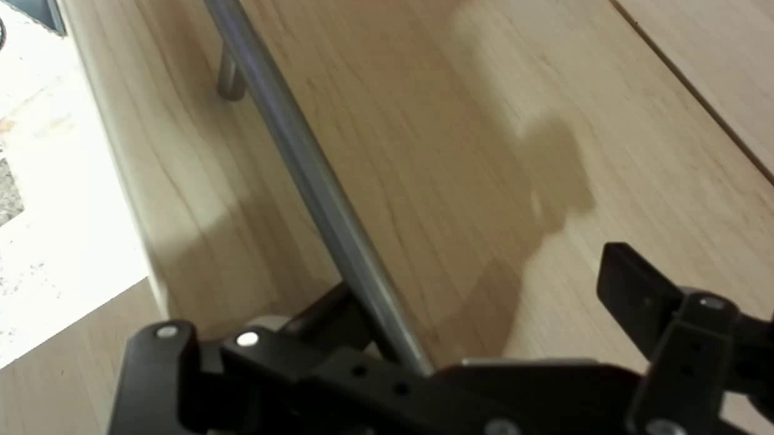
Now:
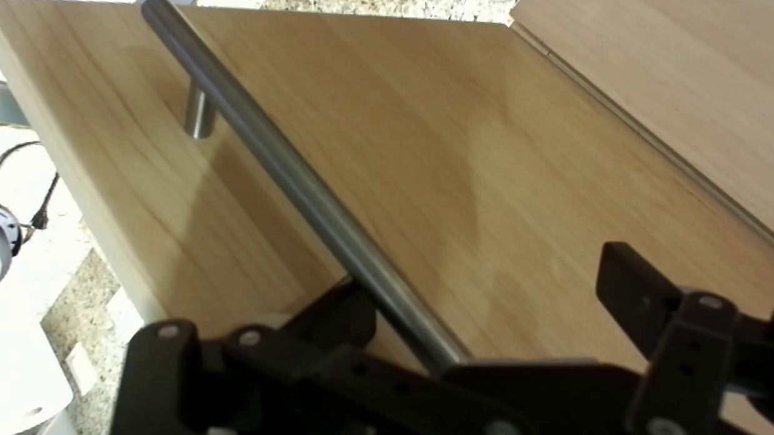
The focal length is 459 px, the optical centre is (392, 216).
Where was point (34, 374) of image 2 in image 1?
out of view
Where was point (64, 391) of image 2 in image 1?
out of view
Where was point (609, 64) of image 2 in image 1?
[701, 66]
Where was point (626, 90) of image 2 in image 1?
[715, 97]
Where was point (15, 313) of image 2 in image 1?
out of view
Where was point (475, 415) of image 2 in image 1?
on the gripper
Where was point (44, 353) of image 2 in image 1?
out of view
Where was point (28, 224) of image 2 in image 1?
out of view
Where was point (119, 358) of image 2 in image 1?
out of view
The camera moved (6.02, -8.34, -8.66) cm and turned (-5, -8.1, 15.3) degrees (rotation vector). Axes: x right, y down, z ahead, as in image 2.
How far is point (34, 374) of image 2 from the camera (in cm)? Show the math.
Same point in image 1: out of view, so can't triangulate
Depth ≈ 105.9 cm
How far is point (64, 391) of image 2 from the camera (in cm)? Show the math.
Same point in image 1: out of view, so can't triangulate
Depth ≈ 110.1 cm
